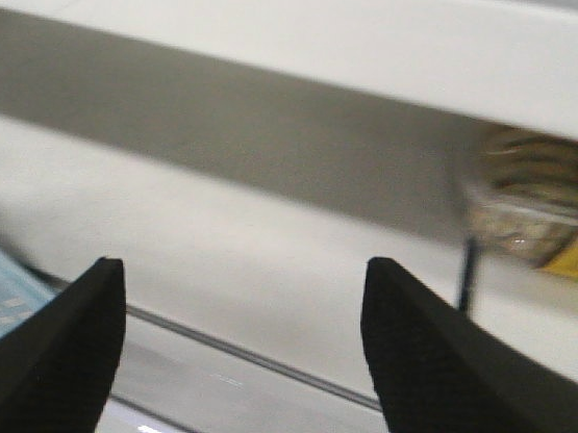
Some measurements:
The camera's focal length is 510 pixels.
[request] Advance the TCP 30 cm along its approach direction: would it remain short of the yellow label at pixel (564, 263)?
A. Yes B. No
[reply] B
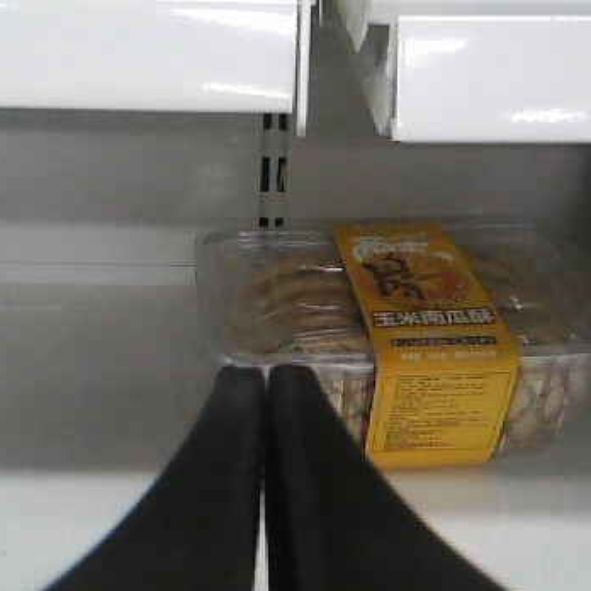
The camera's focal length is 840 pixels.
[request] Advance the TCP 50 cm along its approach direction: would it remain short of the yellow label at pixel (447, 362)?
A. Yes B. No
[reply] B
